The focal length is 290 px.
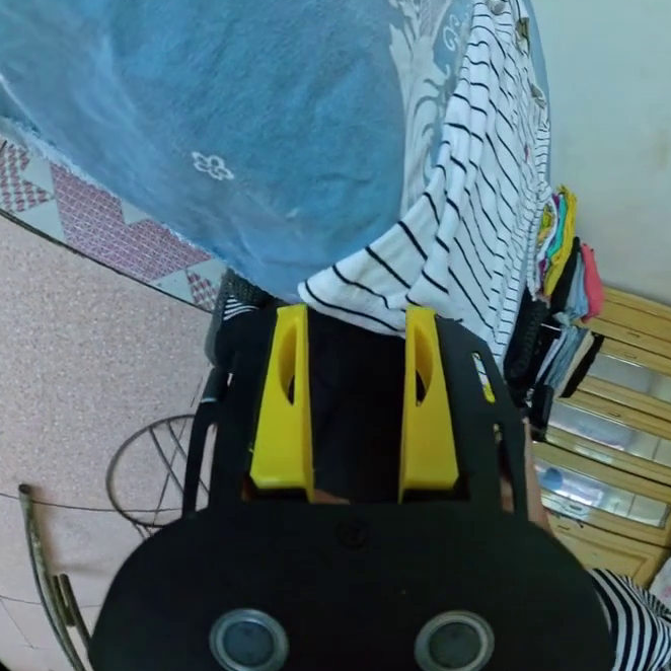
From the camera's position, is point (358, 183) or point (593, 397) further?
point (593, 397)

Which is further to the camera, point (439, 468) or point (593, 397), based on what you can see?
point (593, 397)

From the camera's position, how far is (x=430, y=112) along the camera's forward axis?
17.6 centimetres

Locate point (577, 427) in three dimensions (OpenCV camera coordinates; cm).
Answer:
(155.9, 62.7, 140.0)

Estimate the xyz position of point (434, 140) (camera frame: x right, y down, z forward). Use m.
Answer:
(0.080, -0.159, 0.191)

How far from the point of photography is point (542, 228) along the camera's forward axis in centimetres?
100.7

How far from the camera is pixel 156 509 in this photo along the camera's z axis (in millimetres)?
811

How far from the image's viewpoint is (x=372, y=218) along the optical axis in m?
0.191

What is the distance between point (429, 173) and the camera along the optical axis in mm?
202

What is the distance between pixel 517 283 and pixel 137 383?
1012mm

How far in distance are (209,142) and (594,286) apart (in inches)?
70.19

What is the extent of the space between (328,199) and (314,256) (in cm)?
5.6

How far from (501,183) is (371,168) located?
30.8 cm

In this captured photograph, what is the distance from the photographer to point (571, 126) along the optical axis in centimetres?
69.7

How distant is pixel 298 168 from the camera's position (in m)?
0.148

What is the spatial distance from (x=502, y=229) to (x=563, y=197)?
1015mm

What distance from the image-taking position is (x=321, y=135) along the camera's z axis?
13.5 centimetres

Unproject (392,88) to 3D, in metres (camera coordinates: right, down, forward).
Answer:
(0.034, -0.155, 0.137)

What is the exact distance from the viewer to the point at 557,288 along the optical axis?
4.053 feet

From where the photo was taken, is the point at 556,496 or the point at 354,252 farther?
the point at 556,496

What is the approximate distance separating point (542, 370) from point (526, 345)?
0.546 ft

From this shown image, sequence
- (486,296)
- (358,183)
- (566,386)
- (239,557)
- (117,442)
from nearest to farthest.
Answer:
(239,557)
(358,183)
(486,296)
(117,442)
(566,386)

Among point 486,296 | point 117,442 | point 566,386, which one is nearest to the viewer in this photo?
point 486,296
